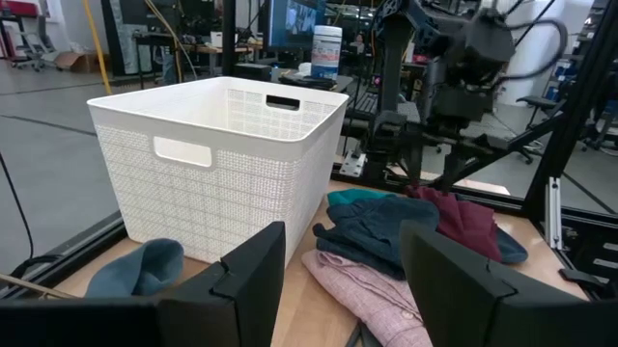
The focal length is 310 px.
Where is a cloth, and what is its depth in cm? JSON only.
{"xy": [374, 295], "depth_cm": 38.4}
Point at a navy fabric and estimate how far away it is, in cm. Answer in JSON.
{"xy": [361, 239], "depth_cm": 43.2}
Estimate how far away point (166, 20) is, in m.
4.266
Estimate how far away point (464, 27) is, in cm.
41.1
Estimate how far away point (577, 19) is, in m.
4.595
